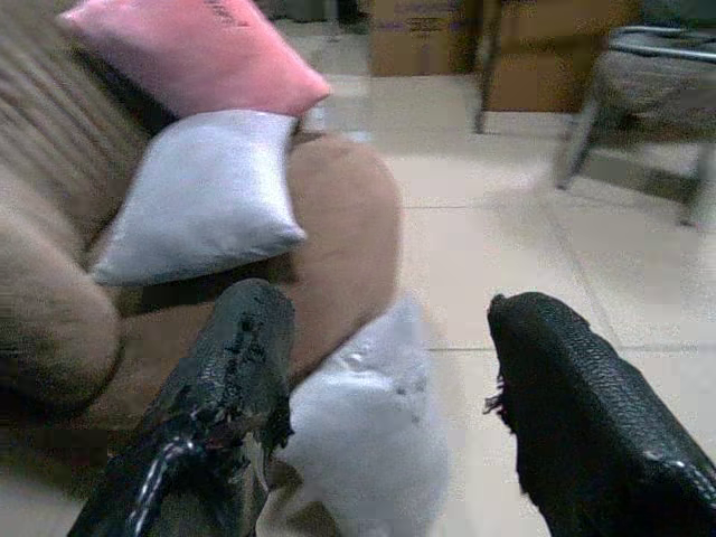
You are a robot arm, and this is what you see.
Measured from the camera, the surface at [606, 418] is 6.1 centimeters away.
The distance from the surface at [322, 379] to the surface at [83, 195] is 51.9 centimeters.
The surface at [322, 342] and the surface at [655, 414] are 55.5 centimeters apart.
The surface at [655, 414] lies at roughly 6.0 centimeters from the camera.
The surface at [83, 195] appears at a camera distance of 75.3 centimeters.
